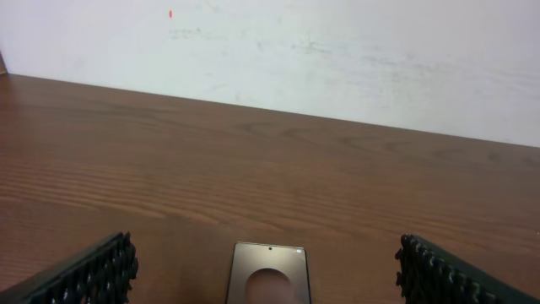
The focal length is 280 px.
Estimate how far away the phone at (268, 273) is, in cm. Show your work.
True span: about 7.7 cm
Endpoints: (230, 273), (307, 273)
Apparent span = 307 - 230 = 77 px
Depth = focal length * true span / apparent span = 280 * 7.7 / 77 = 28.0 cm
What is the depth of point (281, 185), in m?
0.40
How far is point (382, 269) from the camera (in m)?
0.30
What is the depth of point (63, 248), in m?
0.27
